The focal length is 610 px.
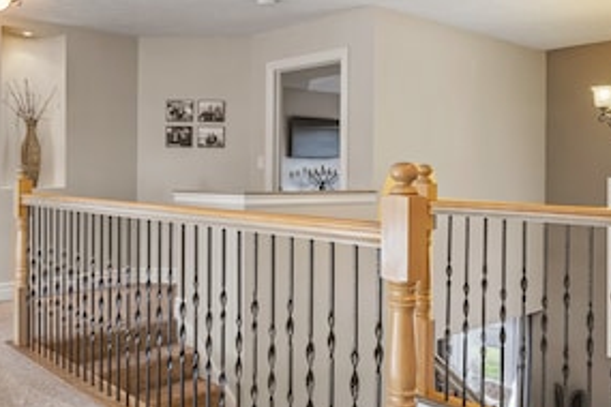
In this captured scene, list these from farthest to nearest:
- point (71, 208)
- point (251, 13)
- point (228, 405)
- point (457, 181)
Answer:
point (457, 181), point (251, 13), point (228, 405), point (71, 208)

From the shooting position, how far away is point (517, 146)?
21.0 feet

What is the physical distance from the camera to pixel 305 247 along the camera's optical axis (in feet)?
14.0

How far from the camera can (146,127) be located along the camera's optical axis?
217 inches

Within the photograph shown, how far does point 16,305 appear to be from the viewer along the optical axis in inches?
141

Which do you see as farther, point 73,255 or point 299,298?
point 299,298

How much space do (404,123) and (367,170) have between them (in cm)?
57

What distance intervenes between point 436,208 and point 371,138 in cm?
171

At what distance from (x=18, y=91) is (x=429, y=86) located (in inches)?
142

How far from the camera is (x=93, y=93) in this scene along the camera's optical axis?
202 inches

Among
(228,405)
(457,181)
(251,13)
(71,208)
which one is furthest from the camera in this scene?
(457,181)

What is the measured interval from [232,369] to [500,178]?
3.45 metres

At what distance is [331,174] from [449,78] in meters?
2.00

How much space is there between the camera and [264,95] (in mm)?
5491

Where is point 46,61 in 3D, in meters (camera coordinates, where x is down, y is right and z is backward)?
(-1.26, -2.30, -5.07)

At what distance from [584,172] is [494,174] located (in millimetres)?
1095

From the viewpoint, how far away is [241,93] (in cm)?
562

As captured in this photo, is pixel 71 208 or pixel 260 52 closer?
pixel 71 208

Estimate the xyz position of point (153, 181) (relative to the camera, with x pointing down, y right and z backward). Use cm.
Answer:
(-22, -143, -553)

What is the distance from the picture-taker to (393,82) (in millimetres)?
4937

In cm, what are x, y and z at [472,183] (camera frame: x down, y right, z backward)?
(-21, 151, -586)

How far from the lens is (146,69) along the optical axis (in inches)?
216
